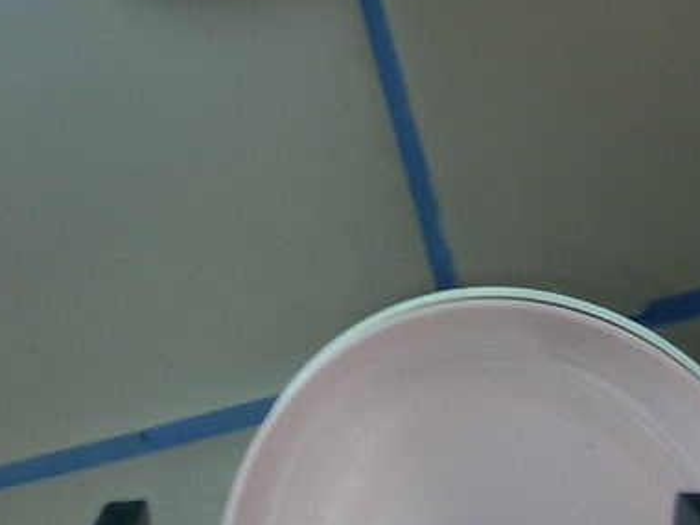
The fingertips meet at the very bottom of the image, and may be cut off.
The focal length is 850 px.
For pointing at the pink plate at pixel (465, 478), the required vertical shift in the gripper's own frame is down.
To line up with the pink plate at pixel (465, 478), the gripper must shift right.
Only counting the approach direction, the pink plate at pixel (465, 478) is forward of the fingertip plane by 15.8cm.
